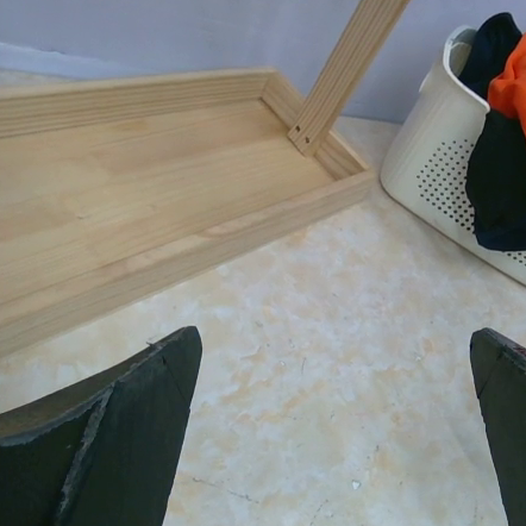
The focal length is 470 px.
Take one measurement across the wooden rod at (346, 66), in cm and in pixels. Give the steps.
Physical span ≈ 4.8 cm
Edge pixels: (329, 56), (361, 76)
Span in pixels = √((361 − 329)² + (76 − 56)²) = 38 px
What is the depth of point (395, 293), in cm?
57.9
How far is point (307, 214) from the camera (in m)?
0.556
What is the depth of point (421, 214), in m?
0.685
